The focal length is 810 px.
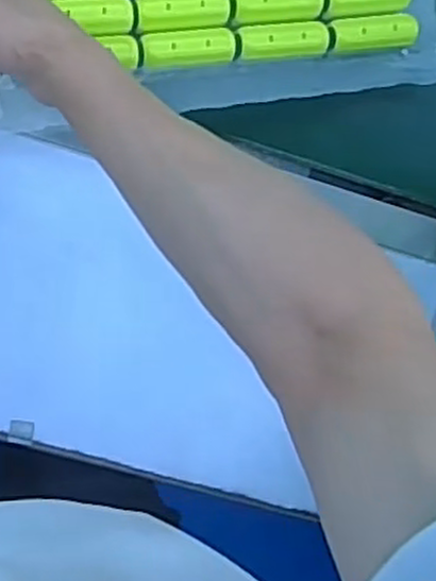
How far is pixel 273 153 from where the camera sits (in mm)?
748

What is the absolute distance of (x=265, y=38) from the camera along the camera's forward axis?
654mm

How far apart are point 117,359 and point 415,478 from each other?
44.6cm

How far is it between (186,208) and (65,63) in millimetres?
114

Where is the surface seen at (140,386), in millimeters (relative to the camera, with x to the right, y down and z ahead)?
(-68, 83, 719)

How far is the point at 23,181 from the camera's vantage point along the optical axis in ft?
2.228

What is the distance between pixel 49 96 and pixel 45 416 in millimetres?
335

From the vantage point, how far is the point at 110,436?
2.326 ft

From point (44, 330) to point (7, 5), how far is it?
0.327 m

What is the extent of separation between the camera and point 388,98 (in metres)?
0.842

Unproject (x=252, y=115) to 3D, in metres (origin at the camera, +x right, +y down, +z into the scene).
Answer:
(0.037, -0.186, 0.854)

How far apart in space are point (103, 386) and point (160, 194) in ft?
1.098

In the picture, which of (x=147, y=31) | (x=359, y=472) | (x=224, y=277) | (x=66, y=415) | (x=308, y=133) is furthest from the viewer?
(x=308, y=133)

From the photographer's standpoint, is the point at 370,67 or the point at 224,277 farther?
the point at 370,67

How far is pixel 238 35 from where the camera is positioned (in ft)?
2.134

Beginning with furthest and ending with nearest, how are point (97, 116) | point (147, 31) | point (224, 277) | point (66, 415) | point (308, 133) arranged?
point (308, 133)
point (66, 415)
point (147, 31)
point (97, 116)
point (224, 277)

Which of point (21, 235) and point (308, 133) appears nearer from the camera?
point (21, 235)

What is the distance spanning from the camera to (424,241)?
0.832 m

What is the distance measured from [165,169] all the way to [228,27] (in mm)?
283

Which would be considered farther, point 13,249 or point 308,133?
point 308,133

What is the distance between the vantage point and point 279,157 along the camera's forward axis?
0.750 m

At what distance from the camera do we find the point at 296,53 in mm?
671

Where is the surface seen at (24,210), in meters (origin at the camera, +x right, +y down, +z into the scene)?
(-0.167, -0.068, 0.685)
